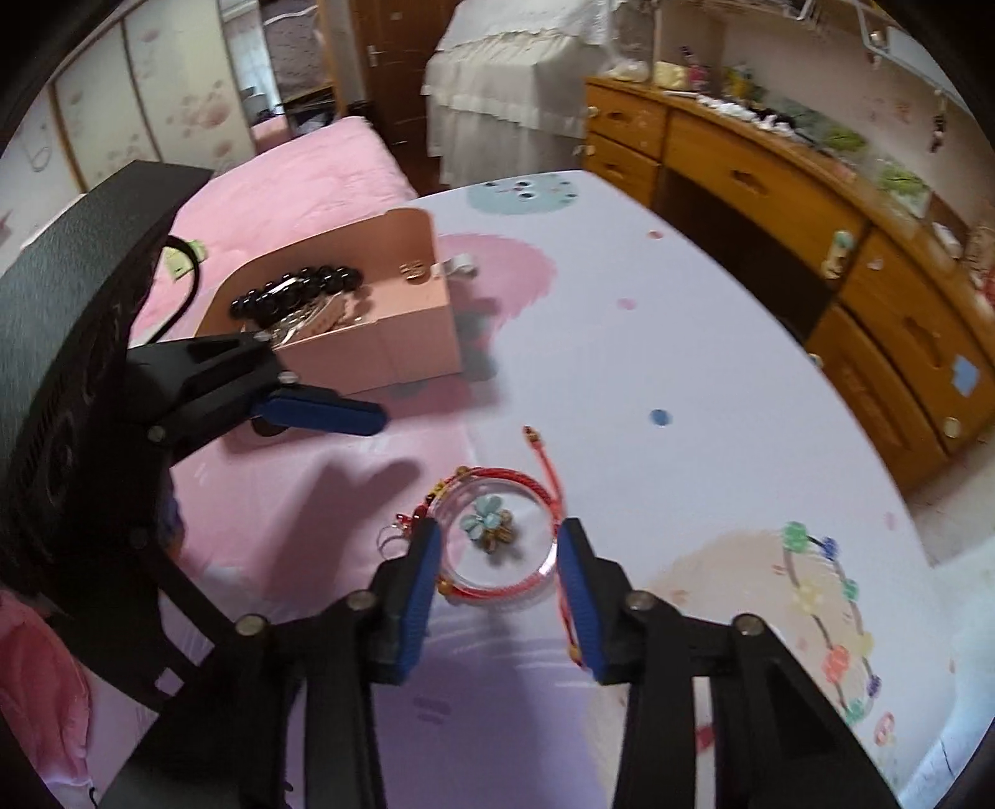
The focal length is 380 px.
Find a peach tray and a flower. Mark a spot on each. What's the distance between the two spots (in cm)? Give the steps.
Peach tray: at (402, 338), depth ≈ 18.1 cm
Flower: at (489, 526), depth ≈ 16.1 cm
Difference in the image plane ≈ 9.8 cm
Depth difference = 18.1 − 16.1 = 2.0 cm
Straight-line distance = √(difference in the image plane² + depth difference²) = √(9.8² + 2.0²) = 10.0 cm
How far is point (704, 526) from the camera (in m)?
0.16
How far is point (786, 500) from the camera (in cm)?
15.6
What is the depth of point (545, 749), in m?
0.11
